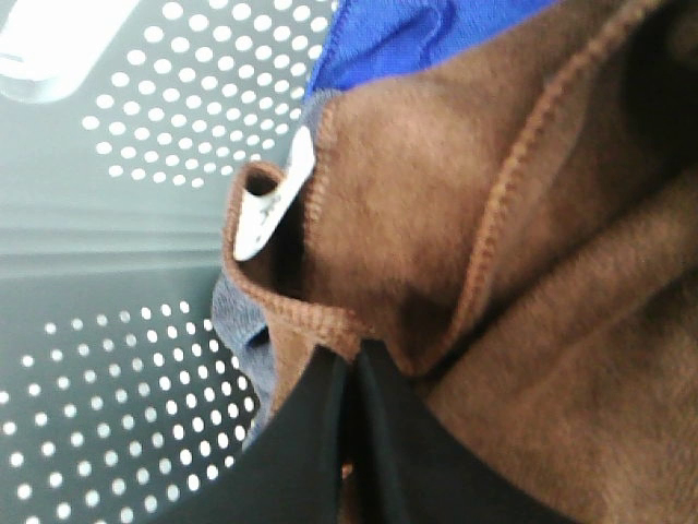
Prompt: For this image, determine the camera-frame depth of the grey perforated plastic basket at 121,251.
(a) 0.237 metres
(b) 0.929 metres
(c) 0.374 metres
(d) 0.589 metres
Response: (a)

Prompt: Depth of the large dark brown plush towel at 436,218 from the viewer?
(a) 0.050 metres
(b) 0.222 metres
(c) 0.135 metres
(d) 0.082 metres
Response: (c)

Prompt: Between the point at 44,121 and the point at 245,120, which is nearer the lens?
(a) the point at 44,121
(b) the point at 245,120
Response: (a)

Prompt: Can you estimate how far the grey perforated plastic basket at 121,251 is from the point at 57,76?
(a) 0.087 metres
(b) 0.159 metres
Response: (a)

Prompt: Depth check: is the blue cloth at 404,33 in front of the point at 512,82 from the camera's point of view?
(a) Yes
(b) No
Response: (b)

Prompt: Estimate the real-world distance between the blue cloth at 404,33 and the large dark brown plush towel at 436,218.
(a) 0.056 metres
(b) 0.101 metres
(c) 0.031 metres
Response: (b)

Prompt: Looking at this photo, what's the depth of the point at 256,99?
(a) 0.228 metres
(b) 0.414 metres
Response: (a)

